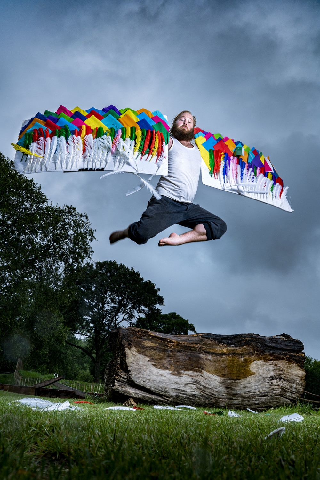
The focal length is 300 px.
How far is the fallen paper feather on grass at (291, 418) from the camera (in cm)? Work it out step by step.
Edges: (280, 419), (303, 418)
Physical size ≈ 22.9 cm
Apparent size = √((303 - 280)² + (419 - 418)²) = 23 px
Depth = focal length · physical size / apparent size = 300 · 22.9 / 23 = 298.7 cm
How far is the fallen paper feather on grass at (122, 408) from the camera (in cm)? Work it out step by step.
Edges: (103, 409), (135, 410)
Physical size ≈ 36.8 cm
Apparent size = √((135 - 103)² + (410 - 409)²) = 32 px
Depth = focal length · physical size / apparent size = 300 · 36.8 / 32 = 345.0 cm
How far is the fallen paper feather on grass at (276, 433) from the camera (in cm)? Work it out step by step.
Edges: (265, 438), (285, 428)
Physical size ≈ 11.6 cm
Apparent size = √((285 - 265)² + (438 - 428)²) = 22 px
Depth = focal length · physical size / apparent size = 300 · 11.6 / 22 = 158.2 cm
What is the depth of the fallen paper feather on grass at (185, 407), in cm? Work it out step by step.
Edges: (175, 406), (195, 408)
Physical size ≈ 30.1 cm
Apparent size = √((195 - 175)² + (408 - 406)²) = 20 px
Depth = focal length · physical size / apparent size = 300 · 30.1 / 20 = 451.5 cm
